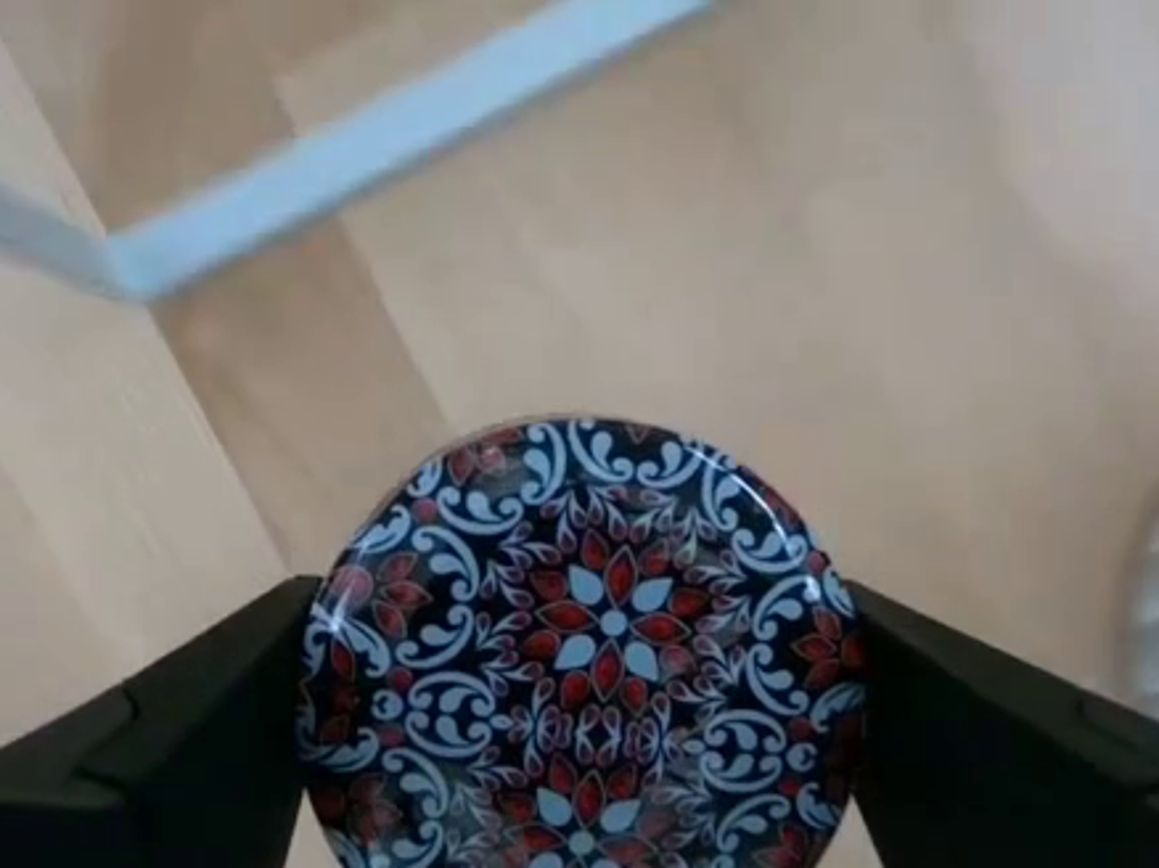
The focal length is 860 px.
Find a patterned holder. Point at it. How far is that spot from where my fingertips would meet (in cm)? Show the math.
Where the fingertips would meet: pixel (583, 621), depth ≈ 10.9 cm
Patterned holder: pixel (583, 710), depth ≈ 8.8 cm
Forward = object depth - fingertip depth = 8.8 - 10.9 = -2.1 cm
Right of the fingertips ≈ -0.2 cm
Down from the fingertips ≈ 0.6 cm
Straight-line distance = √(forward² + right² + down²) = √((-2.1)² + (-0.2)² + 0.6²) = 2.2 cm
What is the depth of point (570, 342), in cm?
19.9
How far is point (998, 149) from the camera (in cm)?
20.1
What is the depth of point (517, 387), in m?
0.199
